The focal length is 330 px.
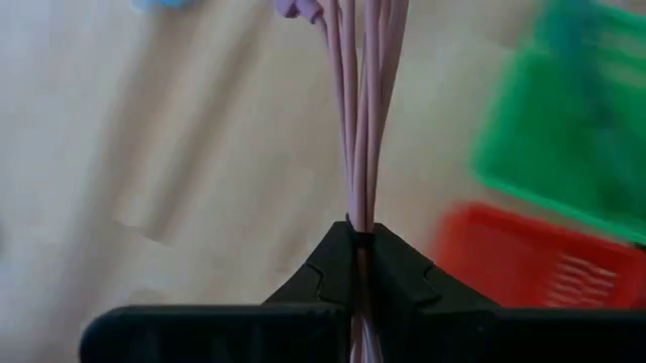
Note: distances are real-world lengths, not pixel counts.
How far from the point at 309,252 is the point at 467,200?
0.127 m

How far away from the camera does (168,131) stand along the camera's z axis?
25.8 centimetres

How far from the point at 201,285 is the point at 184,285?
0.58 inches

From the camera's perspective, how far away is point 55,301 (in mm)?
280

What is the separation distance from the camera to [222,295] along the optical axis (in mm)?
266

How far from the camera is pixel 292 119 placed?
0.249 m

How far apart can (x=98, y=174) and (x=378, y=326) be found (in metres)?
0.276

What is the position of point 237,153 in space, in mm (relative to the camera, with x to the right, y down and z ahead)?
(-68, -24, 255)

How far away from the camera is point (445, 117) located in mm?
239

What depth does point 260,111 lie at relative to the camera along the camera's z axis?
0.250 metres

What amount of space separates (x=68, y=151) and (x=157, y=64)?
0.106 m

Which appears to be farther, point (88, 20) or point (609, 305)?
point (88, 20)

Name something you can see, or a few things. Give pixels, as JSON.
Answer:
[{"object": "pink cable", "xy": [361, 111]}]

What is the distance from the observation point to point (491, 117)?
0.777 ft

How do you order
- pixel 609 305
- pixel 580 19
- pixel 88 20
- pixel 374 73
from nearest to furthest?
pixel 374 73, pixel 580 19, pixel 609 305, pixel 88 20

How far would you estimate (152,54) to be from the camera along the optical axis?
25.4 centimetres

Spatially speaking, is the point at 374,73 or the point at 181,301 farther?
the point at 181,301

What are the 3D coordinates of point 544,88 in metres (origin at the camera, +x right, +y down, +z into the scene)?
(0.156, -0.069, 0.231)
